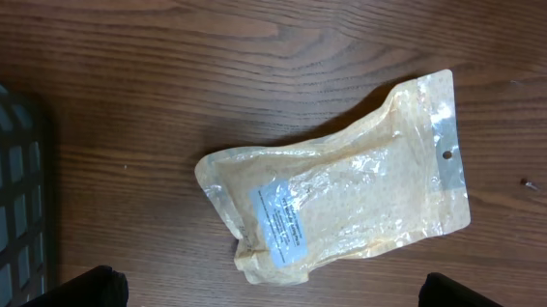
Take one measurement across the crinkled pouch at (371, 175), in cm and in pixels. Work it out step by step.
Physical size ≈ 22.2 cm
Edges: (226, 224), (458, 147)
Size in the image = sqrt((458 - 226)^2 + (224 - 147)^2) = 244 px
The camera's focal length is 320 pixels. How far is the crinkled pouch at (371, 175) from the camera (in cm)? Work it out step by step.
Distance from the camera = focal length * physical size / size in the image = 320 * 22.2 / 244 = 29.1 cm
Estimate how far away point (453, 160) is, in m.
0.289
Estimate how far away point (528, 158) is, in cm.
31.9
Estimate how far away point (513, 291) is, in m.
0.357
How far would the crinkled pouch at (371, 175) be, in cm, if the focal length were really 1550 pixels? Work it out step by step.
Distance from the camera = focal length * physical size / size in the image = 1550 * 22.2 / 244 = 141.0 cm
